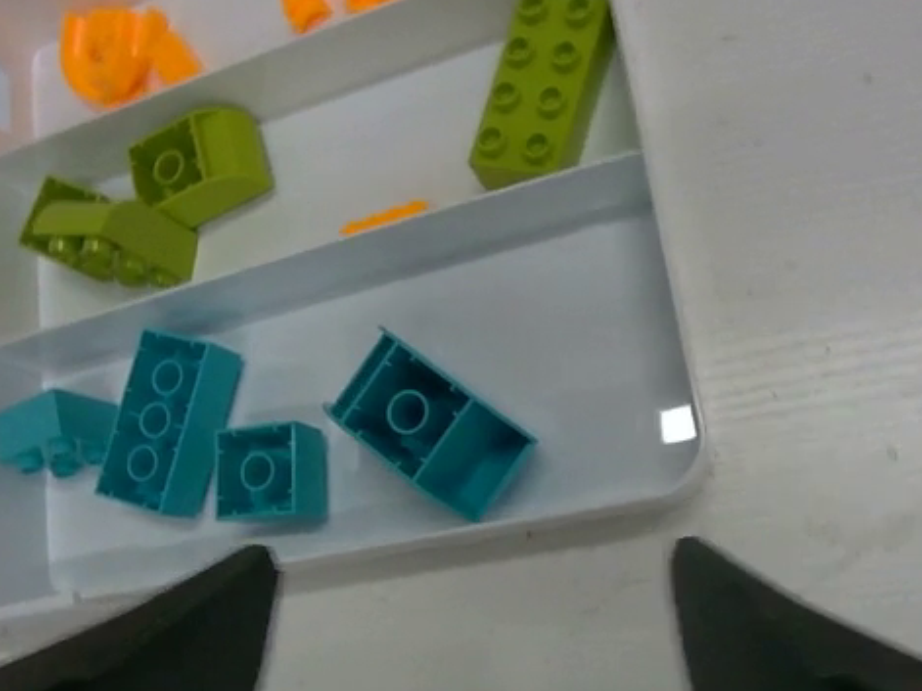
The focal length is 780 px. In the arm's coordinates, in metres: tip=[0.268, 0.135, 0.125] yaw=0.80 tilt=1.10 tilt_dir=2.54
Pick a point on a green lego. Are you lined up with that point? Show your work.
Green lego: pixel (549, 75)
Going straight down, the gripper lands at: (590, 579)
Error right in the image ≈ -0.002 m
Error up in the image ≈ 0.161 m
Image right, in the arm's axes = (cos(yaw), sin(yaw)) = (cos(0.80), sin(0.80)) = (0.697, 0.717)
Image up, in the arm's axes = (-sin(yaw), cos(yaw)) = (-0.717, 0.697)
Move = error right × image right + error up × image up = -0.002 × (0.697, 0.717) + 0.161 × (-0.717, 0.697) = (-0.117, 0.111) m
Target = tip + move = (0.268, 0.135) + (-0.117, 0.111) = (0.151, 0.246) m
Distance to move = √((-0.117)² + 0.111²) = 0.161 m
Lined up (within 0.02 m)? 0.161 ≥ 0.02, so no
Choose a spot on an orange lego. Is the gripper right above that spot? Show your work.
Orange lego: pixel (410, 208)
Going straight down, the gripper lands at: (590, 579)
Error right in the image ≈ -0.052 m
Error up in the image ≈ 0.124 m
Image right, in the arm's axes = (cos(yaw), sin(yaw)) = (cos(0.80), sin(0.80)) = (0.697, 0.717)
Image up, in the arm's axes = (-sin(yaw), cos(yaw)) = (-0.717, 0.697)
Move = error right × image right + error up × image up = -0.052 × (0.697, 0.717) + 0.124 × (-0.717, 0.697) = (-0.125, 0.049) m
Target = tip + move = (0.268, 0.135) + (-0.125, 0.049) = (0.143, 0.184) m
Distance to move = √((-0.125)² + 0.049²) = 0.134 m
Lined up (within 0.02 m)? 0.134 ≥ 0.02, so no
